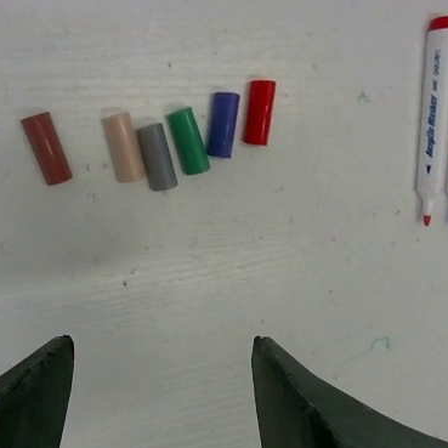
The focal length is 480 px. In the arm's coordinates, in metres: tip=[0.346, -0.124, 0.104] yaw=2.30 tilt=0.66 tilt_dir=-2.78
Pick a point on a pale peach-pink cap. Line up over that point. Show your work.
Pale peach-pink cap: pixel (119, 130)
Going straight down, the gripper lands at: (126, 271)
Offset right in the image ≈ -0.002 m
Offset up in the image ≈ 0.068 m
Image right, in the arm's axes = (cos(yaw), sin(yaw)) = (cos(2.30), sin(2.30)) = (-0.666, 0.746)
Image up, in the arm's axes = (-sin(yaw), cos(yaw)) = (-0.746, -0.666)
Move = offset right · image right + offset up · image up = -0.002 · (-0.666, 0.746) + 0.068 · (-0.746, -0.666) = (-0.049, -0.047) m
New position = tip + move = (0.346, -0.124) + (-0.049, -0.047) = (0.297, -0.171) m
Distance to move = √((-0.049)² + (-0.047)²) = 0.068 m
Lined up to begin with (within 0.02 m)? 0.068 ≥ 0.02, so no
